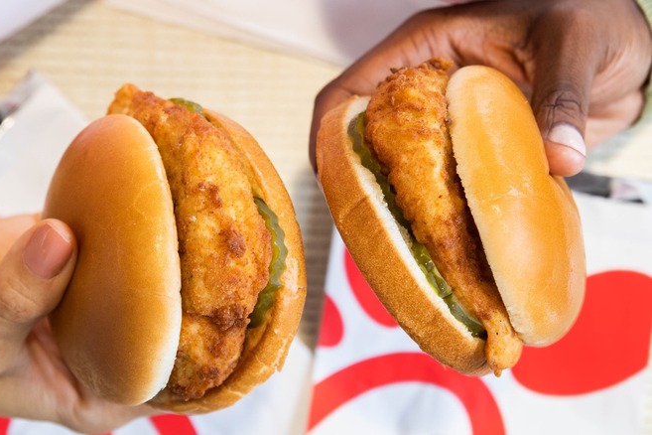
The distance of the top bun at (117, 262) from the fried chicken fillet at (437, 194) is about 111 millimeters.
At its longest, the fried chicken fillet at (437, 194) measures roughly 111 millimeters.
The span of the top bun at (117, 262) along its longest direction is 99 millimeters.
